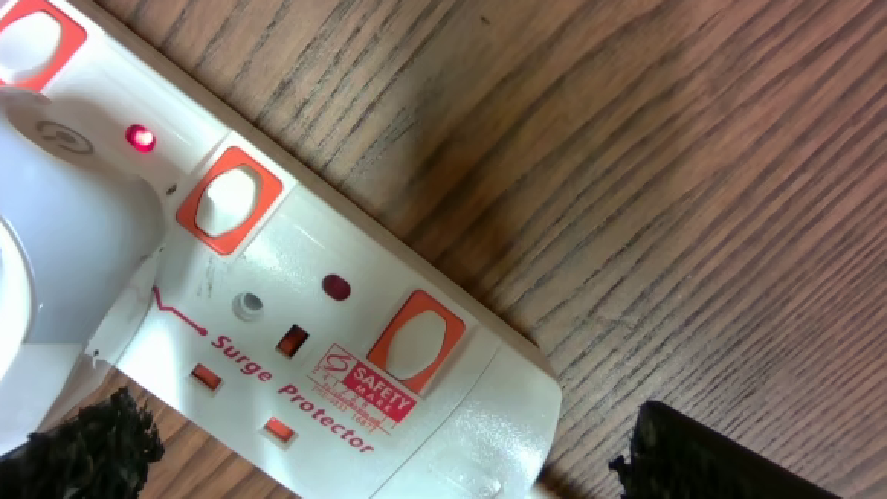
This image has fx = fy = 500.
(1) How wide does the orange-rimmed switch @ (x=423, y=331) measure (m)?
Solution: 0.016 meters.
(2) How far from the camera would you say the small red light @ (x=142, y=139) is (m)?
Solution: 0.110 meters.
